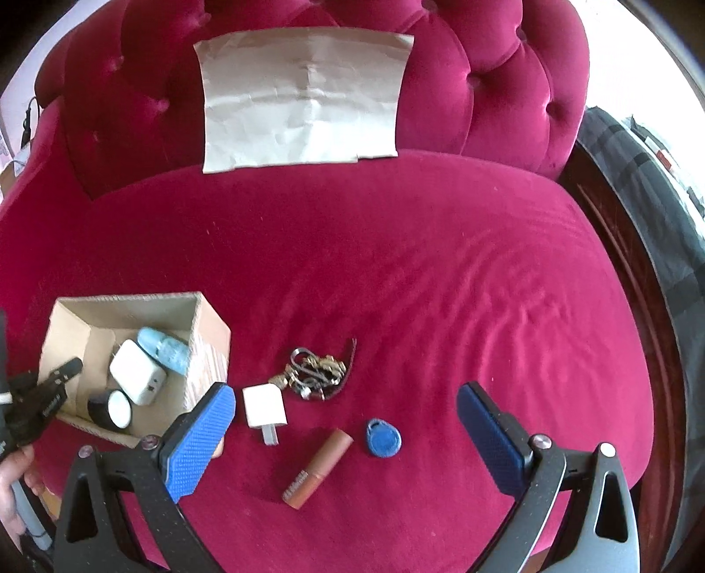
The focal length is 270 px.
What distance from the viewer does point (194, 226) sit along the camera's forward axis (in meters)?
0.304

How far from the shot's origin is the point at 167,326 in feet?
0.696

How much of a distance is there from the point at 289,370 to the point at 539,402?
0.742 ft

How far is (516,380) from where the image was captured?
0.202 metres

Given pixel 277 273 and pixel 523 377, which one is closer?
pixel 523 377

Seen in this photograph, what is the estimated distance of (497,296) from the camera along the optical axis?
0.241 metres

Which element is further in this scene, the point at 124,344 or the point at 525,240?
the point at 525,240

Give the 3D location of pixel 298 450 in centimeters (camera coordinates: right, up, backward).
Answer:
(-3.9, -11.4, -18.6)

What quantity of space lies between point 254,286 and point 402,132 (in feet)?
1.179

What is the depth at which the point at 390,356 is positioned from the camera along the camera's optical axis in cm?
22.0

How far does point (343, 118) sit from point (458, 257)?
0.262 meters

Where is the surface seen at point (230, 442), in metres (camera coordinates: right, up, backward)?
(-0.098, -0.115, -0.187)

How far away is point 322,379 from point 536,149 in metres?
0.582

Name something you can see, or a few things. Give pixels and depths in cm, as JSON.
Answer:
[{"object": "brown lipstick tube", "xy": [320, 467], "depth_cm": 17.4}, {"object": "box", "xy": [207, 331], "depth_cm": 18.4}, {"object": "blue key fob", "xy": [384, 439], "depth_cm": 18.8}, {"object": "small white plug cube", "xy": [263, 406], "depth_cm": 18.9}]

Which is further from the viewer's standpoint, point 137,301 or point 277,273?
point 277,273

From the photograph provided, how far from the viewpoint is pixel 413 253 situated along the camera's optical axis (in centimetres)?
26.8

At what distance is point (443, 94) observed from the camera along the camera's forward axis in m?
0.340

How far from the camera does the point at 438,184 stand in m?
0.330
